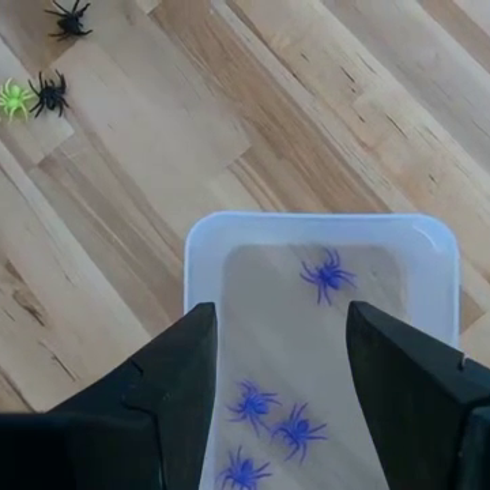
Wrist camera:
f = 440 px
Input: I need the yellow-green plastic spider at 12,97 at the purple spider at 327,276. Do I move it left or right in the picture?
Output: Right
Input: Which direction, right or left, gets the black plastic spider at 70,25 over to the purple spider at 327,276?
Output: Right
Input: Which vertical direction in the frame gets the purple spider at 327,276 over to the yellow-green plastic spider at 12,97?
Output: Up
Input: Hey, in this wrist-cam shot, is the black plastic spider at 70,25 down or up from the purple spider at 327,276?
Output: Up
